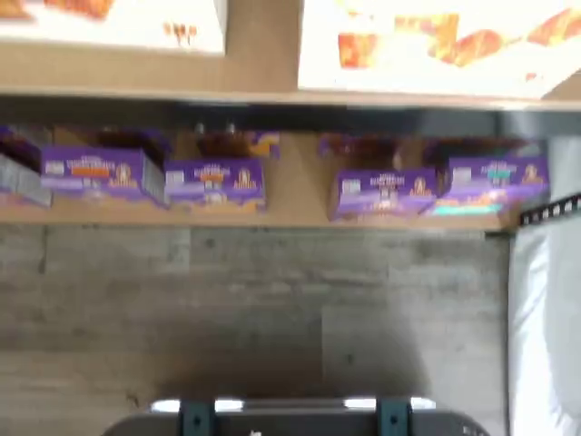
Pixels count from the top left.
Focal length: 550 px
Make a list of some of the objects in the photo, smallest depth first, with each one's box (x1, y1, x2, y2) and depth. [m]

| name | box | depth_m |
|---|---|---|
| white food box | [299, 0, 581, 99] | 0.256 |
| white food box | [0, 0, 228, 55] | 0.282 |
| purple box | [42, 146, 168, 207] | 0.765 |
| purple box | [165, 158, 266, 213] | 0.769 |
| purple box | [331, 169, 438, 219] | 0.772 |
| purple box | [428, 156, 549, 215] | 0.786 |
| purple box | [197, 132, 281, 158] | 0.895 |
| purple box | [318, 134, 398, 157] | 0.913 |

